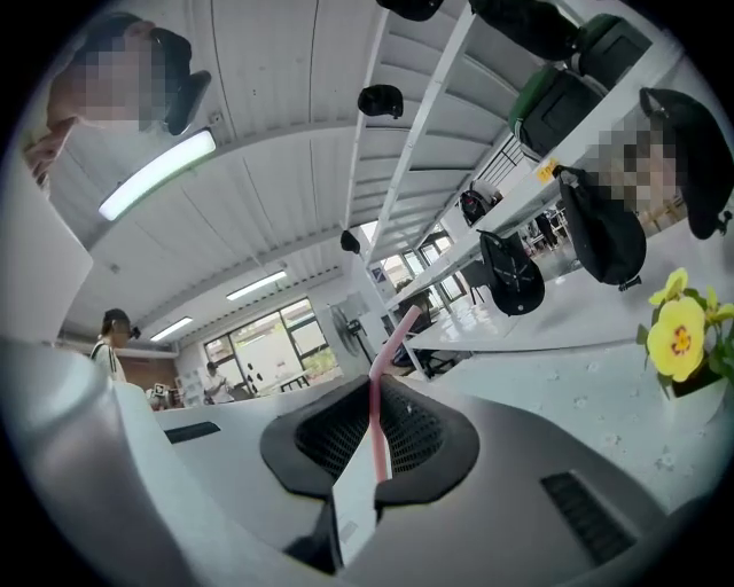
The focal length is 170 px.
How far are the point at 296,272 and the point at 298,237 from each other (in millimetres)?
1294

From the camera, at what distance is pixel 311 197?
2.205 m

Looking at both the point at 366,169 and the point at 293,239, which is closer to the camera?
the point at 366,169

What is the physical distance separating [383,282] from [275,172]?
390.6cm

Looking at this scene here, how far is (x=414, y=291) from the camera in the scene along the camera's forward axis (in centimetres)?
101.3

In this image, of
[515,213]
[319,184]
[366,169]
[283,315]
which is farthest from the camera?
[283,315]

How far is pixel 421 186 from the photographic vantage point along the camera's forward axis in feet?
2.712

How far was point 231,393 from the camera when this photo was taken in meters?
2.349

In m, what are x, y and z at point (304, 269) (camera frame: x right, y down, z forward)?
(-1.674, -0.538, 4.033)

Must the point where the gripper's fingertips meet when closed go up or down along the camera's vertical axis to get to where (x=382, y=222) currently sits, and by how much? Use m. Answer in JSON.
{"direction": "up", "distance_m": 0.458}

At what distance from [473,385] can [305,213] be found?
282.5cm

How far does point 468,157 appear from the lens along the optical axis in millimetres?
731

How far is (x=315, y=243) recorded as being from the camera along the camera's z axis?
2985 mm

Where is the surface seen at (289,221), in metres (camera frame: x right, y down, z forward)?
(-1.287, -1.083, 2.407)

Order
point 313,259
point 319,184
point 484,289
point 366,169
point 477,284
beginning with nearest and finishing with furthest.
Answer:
point 366,169, point 319,184, point 477,284, point 484,289, point 313,259

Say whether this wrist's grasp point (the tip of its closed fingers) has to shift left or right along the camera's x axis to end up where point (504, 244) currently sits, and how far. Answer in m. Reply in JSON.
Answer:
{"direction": "right", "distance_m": 0.358}

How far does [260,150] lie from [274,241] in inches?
63.72

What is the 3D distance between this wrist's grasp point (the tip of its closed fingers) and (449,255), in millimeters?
629

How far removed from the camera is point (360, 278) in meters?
4.867

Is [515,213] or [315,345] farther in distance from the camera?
[315,345]

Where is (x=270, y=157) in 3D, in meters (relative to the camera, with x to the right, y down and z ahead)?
(-1.078, -1.408, 1.380)

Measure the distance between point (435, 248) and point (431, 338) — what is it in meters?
4.998

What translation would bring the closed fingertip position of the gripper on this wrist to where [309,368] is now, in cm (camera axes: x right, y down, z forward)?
(-163.3, 191.2, 396.4)

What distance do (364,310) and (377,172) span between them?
3.663m

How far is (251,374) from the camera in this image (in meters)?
3.809

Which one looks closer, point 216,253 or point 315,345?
point 216,253

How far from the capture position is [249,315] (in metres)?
4.123
